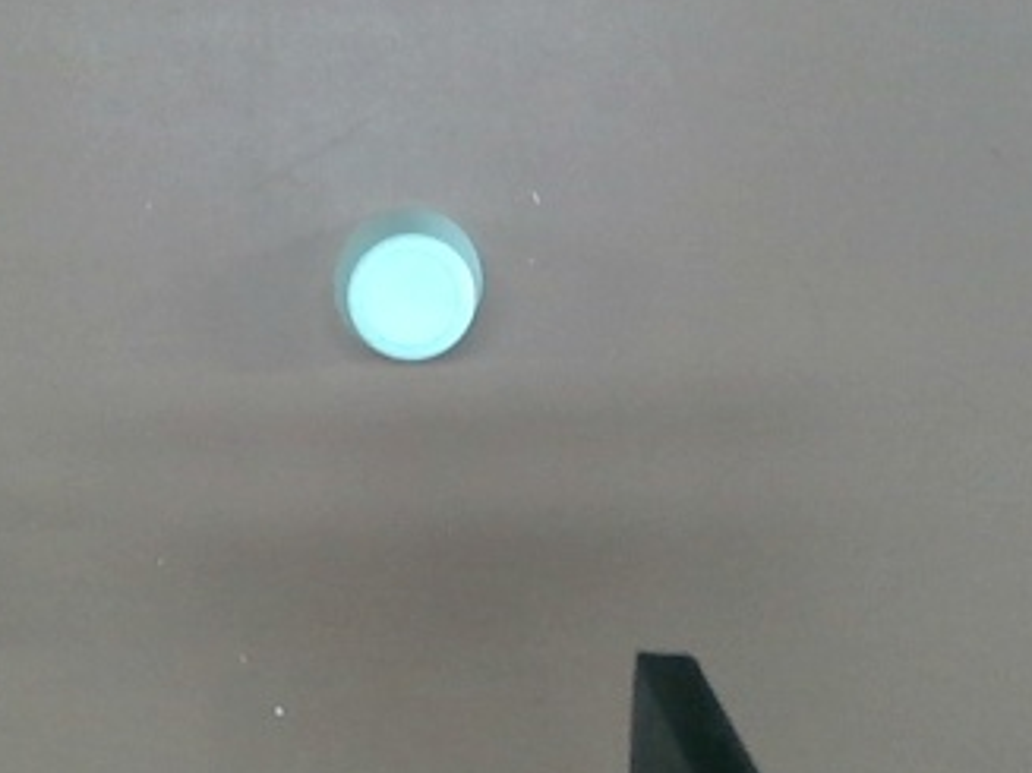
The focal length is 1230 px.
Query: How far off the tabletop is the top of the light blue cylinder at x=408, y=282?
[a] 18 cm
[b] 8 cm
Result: [b]
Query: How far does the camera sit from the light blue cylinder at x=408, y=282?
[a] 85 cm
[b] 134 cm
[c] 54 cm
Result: [c]
